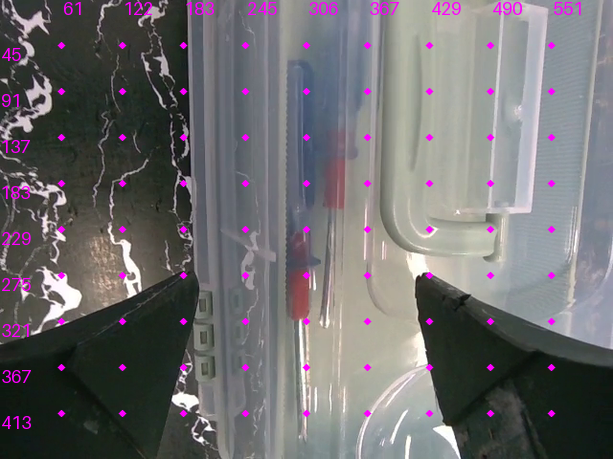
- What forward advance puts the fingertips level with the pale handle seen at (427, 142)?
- 3 centimeters
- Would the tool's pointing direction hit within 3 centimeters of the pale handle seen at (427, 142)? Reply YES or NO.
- NO
